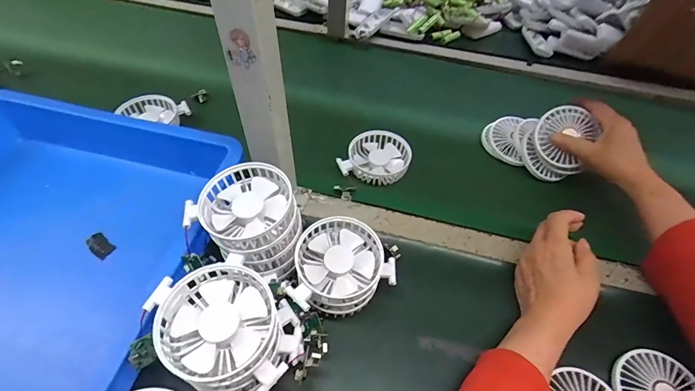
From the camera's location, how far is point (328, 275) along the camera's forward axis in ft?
1.275

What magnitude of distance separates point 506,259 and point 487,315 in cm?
7.4

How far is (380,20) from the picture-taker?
2.574 feet

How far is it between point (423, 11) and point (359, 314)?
0.668 m

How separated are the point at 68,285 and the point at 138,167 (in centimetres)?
19.9

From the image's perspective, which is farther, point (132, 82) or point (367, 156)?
point (132, 82)

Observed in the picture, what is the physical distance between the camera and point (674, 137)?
578 mm

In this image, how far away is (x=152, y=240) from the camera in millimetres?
548

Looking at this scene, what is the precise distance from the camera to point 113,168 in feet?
1.704

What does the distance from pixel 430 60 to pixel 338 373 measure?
1.818 feet

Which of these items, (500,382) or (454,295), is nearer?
(500,382)

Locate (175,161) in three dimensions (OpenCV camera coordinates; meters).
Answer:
(-0.234, -0.046, 0.503)

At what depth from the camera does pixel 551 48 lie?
778 millimetres

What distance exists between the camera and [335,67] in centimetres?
71.6

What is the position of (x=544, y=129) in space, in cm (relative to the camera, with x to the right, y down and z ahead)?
(28.0, -9.4, 52.6)

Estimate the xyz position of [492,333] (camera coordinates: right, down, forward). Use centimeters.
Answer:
(17.1, 16.2, 43.5)

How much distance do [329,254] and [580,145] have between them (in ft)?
1.222

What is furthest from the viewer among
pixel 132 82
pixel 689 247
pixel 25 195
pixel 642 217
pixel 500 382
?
pixel 132 82

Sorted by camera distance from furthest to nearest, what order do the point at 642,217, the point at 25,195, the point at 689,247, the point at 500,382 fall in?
the point at 25,195, the point at 642,217, the point at 689,247, the point at 500,382

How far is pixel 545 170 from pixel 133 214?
1.986 feet

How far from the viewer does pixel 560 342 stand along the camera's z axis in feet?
1.253

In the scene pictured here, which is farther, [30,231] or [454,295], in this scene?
[30,231]

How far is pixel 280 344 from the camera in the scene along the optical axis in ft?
1.081
